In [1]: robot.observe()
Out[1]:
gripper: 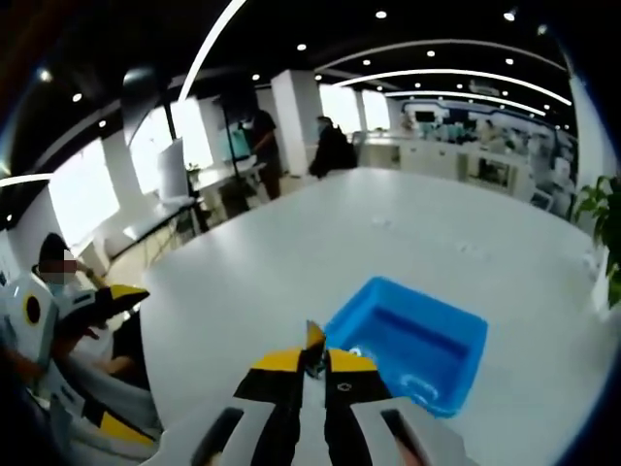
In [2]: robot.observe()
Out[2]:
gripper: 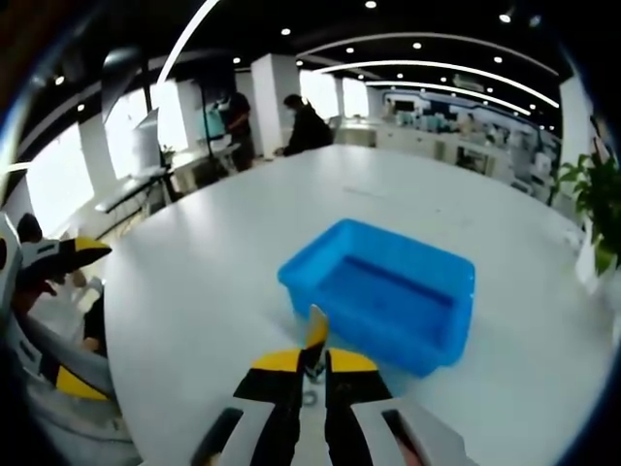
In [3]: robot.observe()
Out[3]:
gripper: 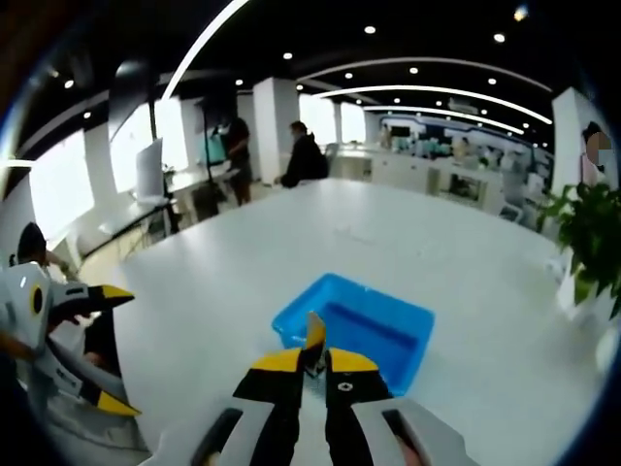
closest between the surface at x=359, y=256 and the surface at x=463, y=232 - the surface at x=359, y=256
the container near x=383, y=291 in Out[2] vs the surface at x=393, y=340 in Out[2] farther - the container near x=383, y=291 in Out[2]
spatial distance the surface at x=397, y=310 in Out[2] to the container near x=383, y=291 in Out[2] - 2.9cm
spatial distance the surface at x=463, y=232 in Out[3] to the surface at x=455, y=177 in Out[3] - 389.9cm
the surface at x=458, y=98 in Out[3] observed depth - 274.8cm
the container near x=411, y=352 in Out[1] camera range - 21.0cm
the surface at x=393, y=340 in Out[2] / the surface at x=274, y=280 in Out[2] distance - 16.5cm
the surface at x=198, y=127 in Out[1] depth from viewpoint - 303.7cm
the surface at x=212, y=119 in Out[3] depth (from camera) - 129.0cm
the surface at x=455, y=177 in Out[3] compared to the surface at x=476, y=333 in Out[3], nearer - the surface at x=476, y=333 in Out[3]
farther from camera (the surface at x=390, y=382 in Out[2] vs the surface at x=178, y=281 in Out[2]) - the surface at x=178, y=281 in Out[2]
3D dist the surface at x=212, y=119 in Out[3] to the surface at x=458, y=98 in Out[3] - 479.9cm
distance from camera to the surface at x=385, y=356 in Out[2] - 15.3cm
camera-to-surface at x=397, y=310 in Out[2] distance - 19.8cm
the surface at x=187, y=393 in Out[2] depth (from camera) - 13.2cm
